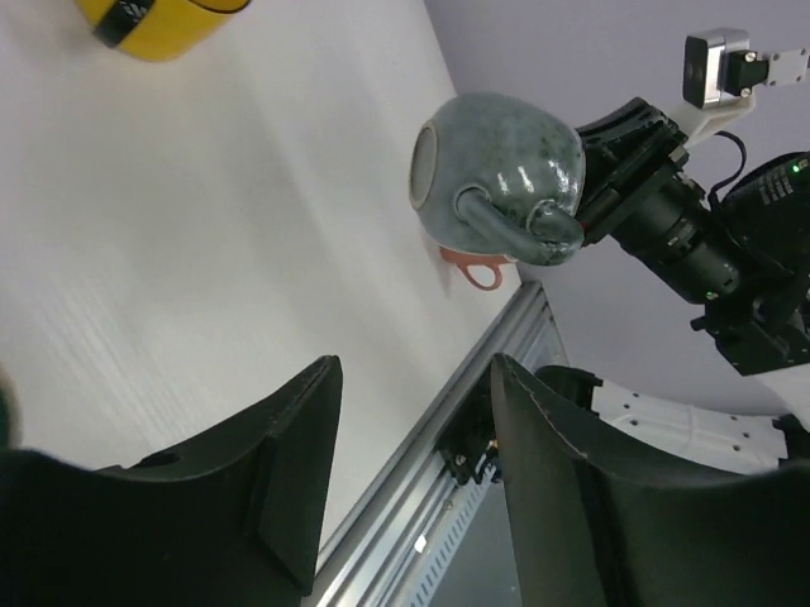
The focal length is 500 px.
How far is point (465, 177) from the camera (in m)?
0.264
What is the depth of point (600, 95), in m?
0.684
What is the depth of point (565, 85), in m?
0.698
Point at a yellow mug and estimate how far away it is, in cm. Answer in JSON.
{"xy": [153, 30], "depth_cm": 31.5}
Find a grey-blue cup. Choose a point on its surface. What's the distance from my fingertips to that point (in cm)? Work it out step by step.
Where the fingertips would meet: at (414, 368), depth ≈ 14.9 cm
Grey-blue cup: at (496, 163), depth ≈ 25.9 cm
Forward = object depth - fingertip depth = 25.9 - 14.9 = 11.0 cm
Right of the fingertips ≈ 4.4 cm
Down from the fingertips ≈ -9.3 cm
Distance = sqrt(forward^2 + right^2 + down^2) = sqrt(11.0^2 + 4.4^2 + (-9.3)^2) = 15.1 cm
